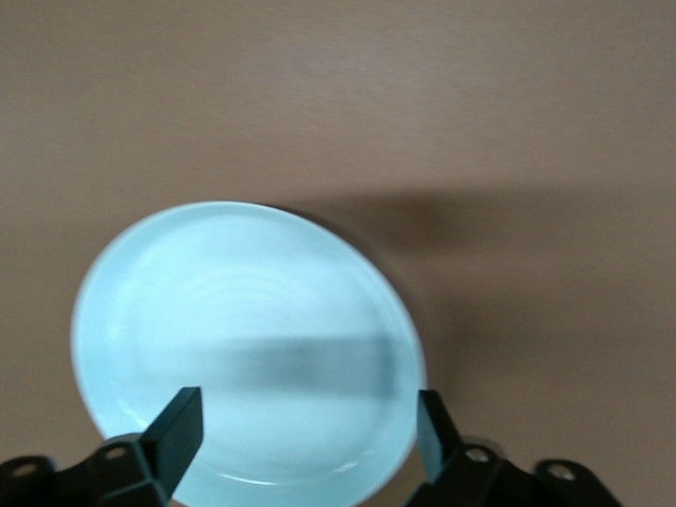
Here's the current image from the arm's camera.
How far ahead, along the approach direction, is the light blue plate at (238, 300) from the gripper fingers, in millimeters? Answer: 58 mm
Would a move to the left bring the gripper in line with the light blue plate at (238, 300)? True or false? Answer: true
